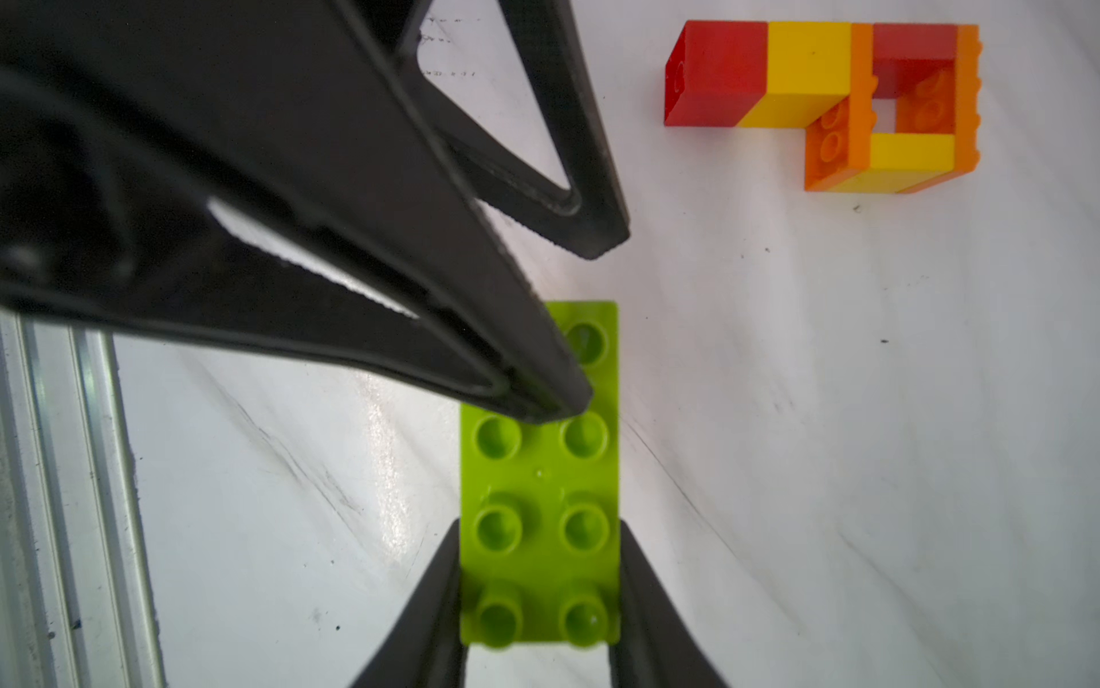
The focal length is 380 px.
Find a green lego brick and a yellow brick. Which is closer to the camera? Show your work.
Green lego brick: pixel (540, 474), depth ≈ 7.5 cm
Yellow brick: pixel (808, 46), depth ≈ 17.8 cm
Depths: 7.5 < 17.8
Closer: green lego brick
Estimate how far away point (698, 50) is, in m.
0.18
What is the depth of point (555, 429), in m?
0.08
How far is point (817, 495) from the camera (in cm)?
20.8
